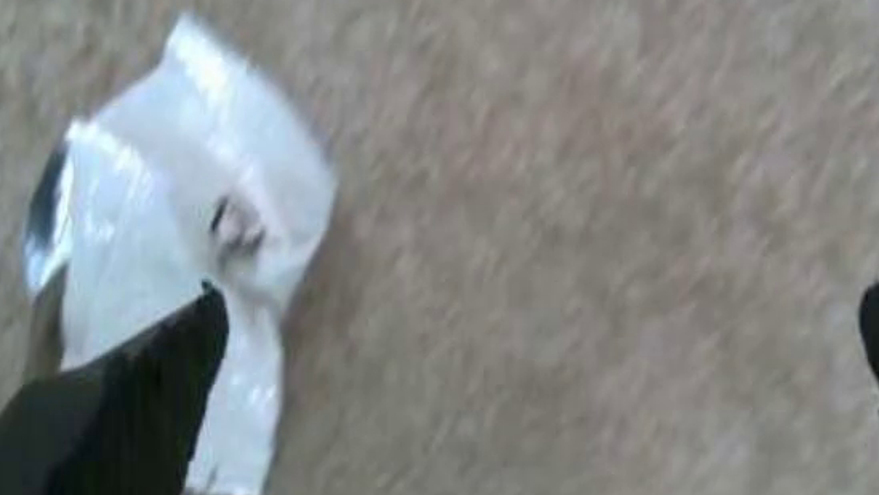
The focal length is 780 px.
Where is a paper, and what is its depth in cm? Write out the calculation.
Location: (181, 223)
Edges: (28, 216), (300, 281)
Size in pixels = sqrt((300 - 28)^2 + (281 - 216)^2) = 280 px
Physical size: about 5.5 cm
Distance from the camera = focal length * physical size / size in pixels = 780 * 5.5 / 280 = 15.3 cm
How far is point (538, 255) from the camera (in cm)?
20.5
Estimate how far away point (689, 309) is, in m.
0.21
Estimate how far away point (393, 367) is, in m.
0.19
